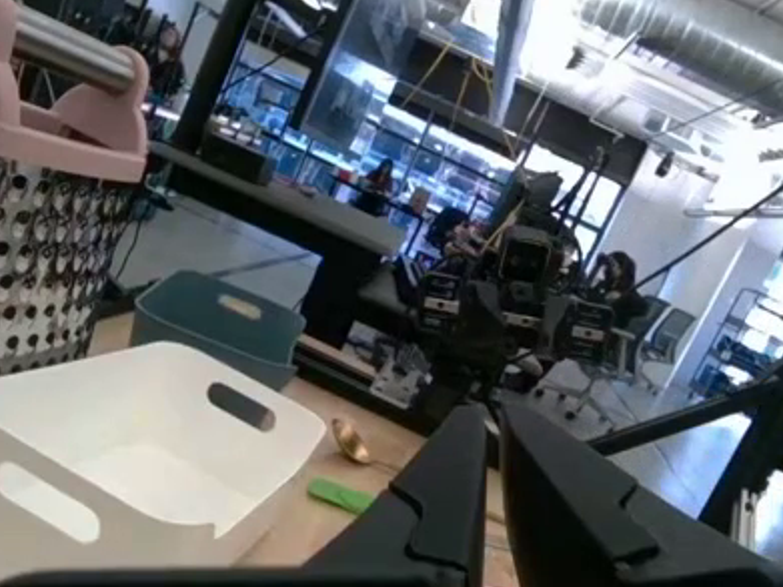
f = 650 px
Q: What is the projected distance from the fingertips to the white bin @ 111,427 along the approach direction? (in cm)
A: 29.1
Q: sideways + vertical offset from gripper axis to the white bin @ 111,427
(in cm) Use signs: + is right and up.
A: [-22.6, -16.9]
